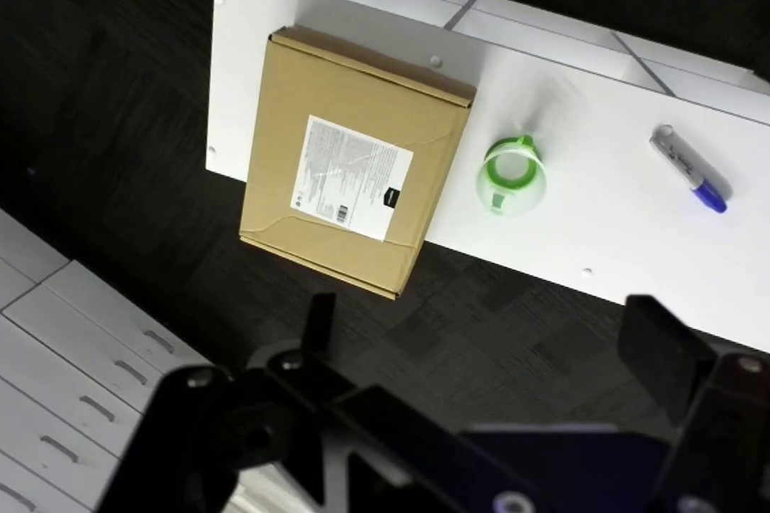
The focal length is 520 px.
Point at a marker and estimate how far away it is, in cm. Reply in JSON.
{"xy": [691, 173], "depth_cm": 64.8}
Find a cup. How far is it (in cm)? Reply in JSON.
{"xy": [511, 189], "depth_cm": 72.1}
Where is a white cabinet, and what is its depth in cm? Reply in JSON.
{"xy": [602, 221], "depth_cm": 72.5}
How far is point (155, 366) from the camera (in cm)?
176.2
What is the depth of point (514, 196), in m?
0.72
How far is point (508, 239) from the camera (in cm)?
77.2
